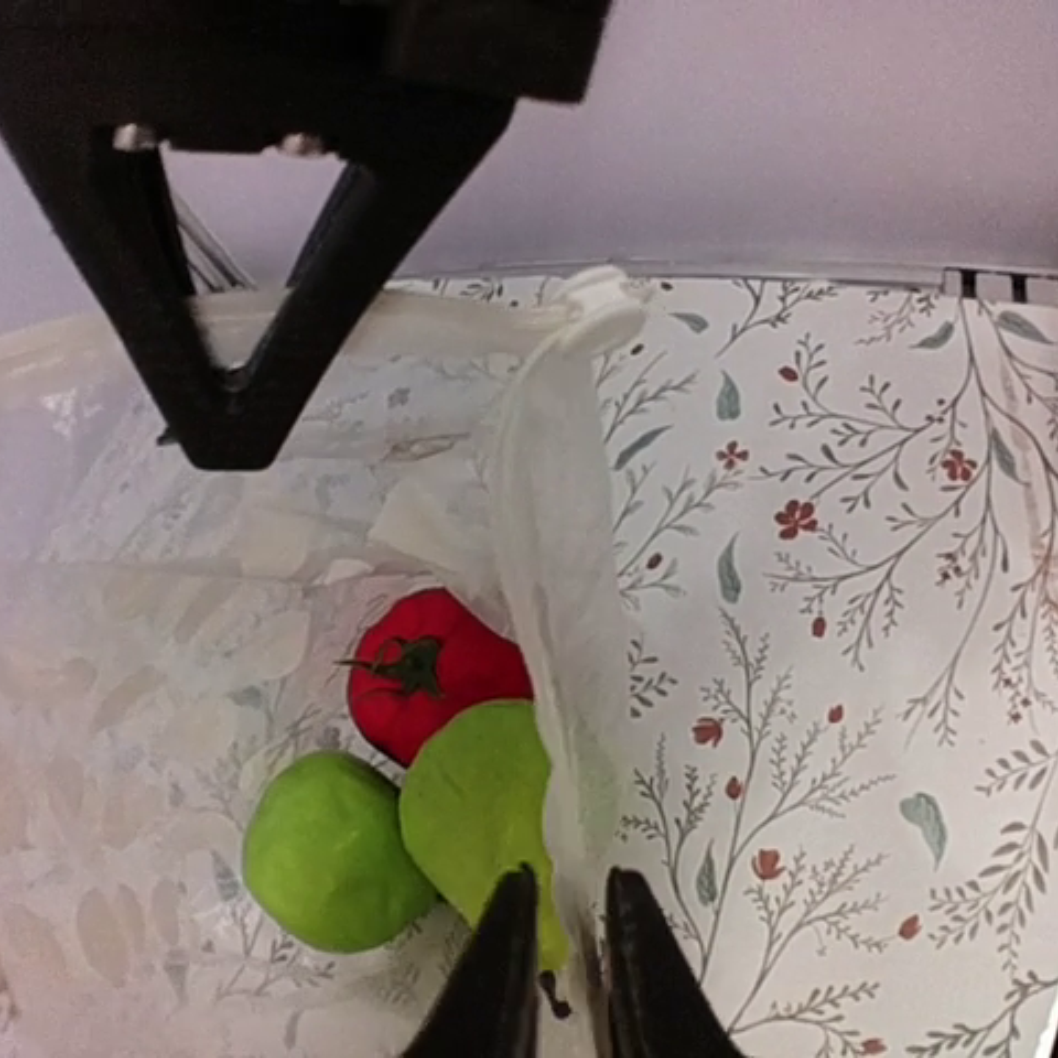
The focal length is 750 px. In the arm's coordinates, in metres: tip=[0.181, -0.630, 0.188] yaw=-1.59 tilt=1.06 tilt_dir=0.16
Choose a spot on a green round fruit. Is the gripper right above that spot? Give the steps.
Green round fruit: pixel (329, 869)
Going straight down, the gripper lands at: (733, 931)
Offset right in the picture ≈ -0.113 m
Offset up in the picture ≈ 0.017 m
Picture right, in the arm's axes = (cos(yaw), sin(yaw)) = (cos(-1.59), sin(-1.59)) = (-0.019, -1.000)
Picture up, in the arm's axes = (-sin(yaw), cos(yaw)) = (1.000, -0.019)
Move = offset right × picture right + offset up × picture up = -0.113 × (-0.019, -1.000) + 0.017 × (1.000, -0.019) = (0.019, 0.113) m
Target = tip + move = (0.181, -0.630) + (0.019, 0.113) = (0.200, -0.517) m
Distance to move = √(0.019² + 0.113²) = 0.115 m
Lined up (within 0.02 m)? 0.115 ≥ 0.02, so no
